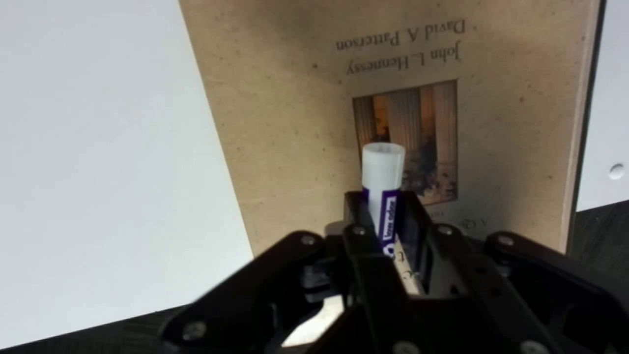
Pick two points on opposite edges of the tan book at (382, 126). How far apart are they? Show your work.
Actual span ~ 19.0 cm
Opposite edges: (216, 126), (581, 126)
Apparent span = 581 - 216 = 365 px
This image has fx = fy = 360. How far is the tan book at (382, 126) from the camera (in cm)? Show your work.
Depth = focal length * actual span / apparent span = 360 * 19.0 / 365 = 18.7 cm
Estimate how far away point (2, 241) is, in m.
0.29
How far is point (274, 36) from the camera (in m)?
0.16
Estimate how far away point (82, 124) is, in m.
0.26
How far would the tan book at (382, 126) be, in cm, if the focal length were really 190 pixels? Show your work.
Depth = focal length * actual span / apparent span = 190 * 19.0 / 365 = 9.9 cm
